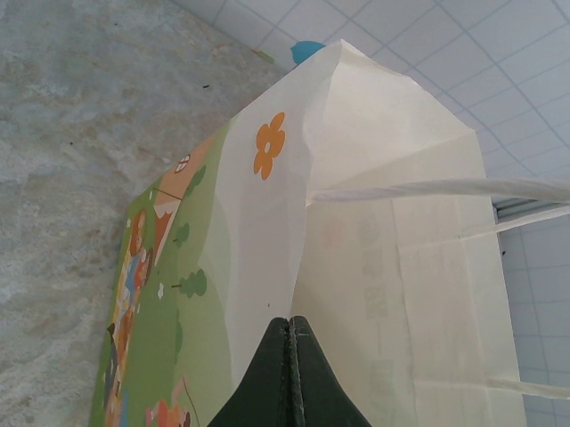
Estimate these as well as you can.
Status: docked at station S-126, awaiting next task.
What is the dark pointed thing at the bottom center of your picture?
It looks like the tip of my own gripper.
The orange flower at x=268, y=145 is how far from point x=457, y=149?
11.4 cm.
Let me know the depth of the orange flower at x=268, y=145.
12.2 cm.
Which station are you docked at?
Station S-126.
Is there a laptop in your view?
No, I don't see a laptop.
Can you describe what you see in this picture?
I see an open paper bag with a colorful cartoon print and white handles, lying on a mottled grey surface near a white tiled area, with my dark gripper at the bottom.
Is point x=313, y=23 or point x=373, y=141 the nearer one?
Point x=373, y=141.
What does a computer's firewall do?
A firewall monitors network traffic and blocks connections that its rules don't allow.
